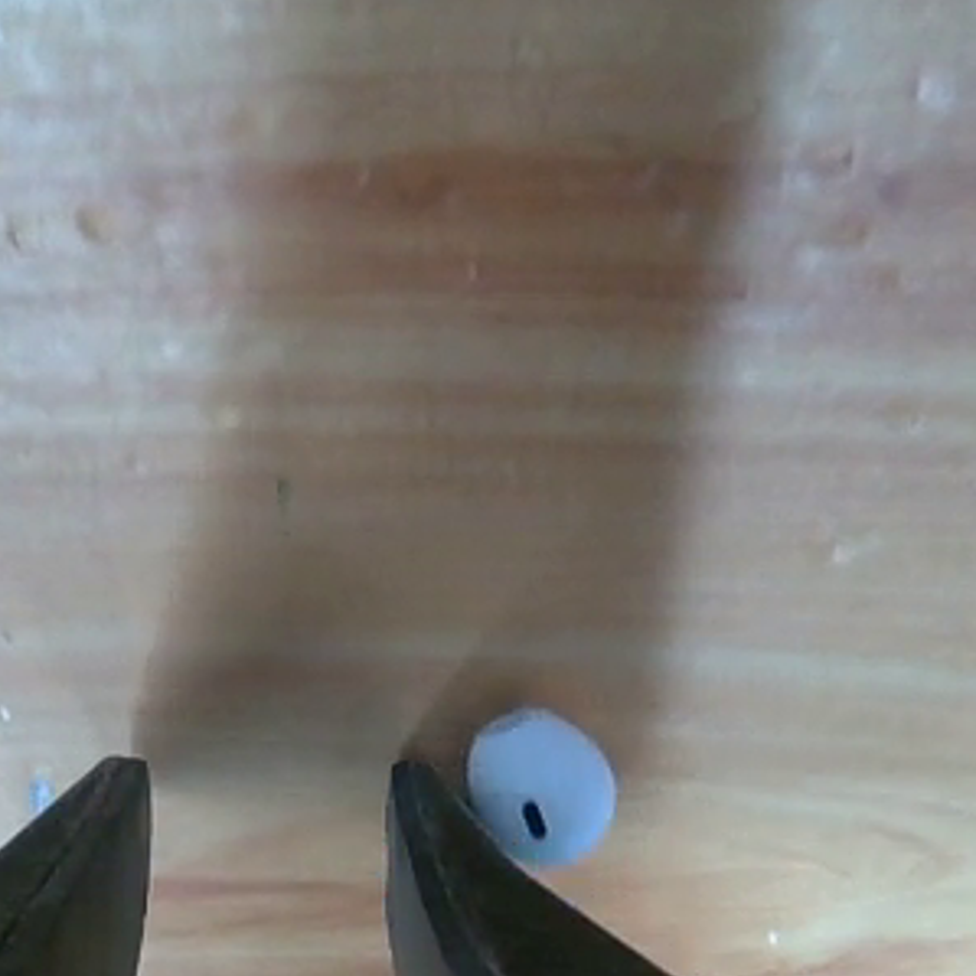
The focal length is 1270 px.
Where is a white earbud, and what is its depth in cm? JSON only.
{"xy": [543, 785], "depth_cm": 13.9}
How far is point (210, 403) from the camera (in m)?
0.121
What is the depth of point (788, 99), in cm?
9.7
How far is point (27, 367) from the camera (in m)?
0.121
